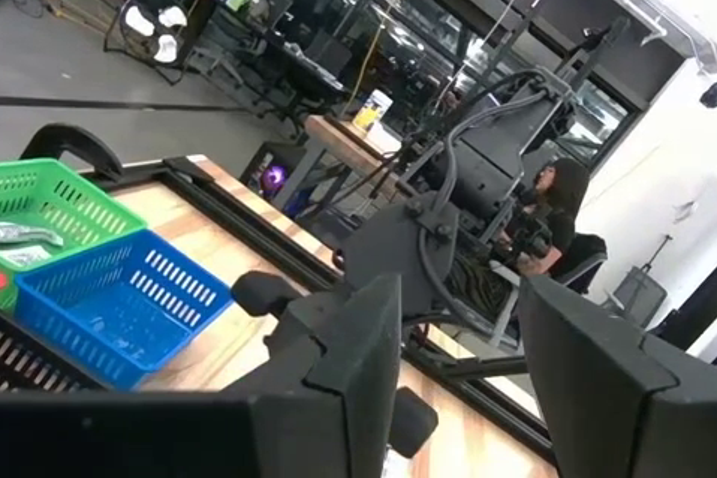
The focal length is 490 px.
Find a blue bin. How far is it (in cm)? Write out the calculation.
Pixel: (119, 303)
Edges: (61, 259), (182, 347)
Apparent size = sqrt((182 - 61)**2 + (347 - 259)**2) = 150 px
Real size ~ 13.0 cm
Distance from the camera = focal length * real size / apparent size = 490 * 13.0 / 150 = 42.5 cm
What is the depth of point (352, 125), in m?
2.25
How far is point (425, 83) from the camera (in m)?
3.90
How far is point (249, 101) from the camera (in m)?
4.56
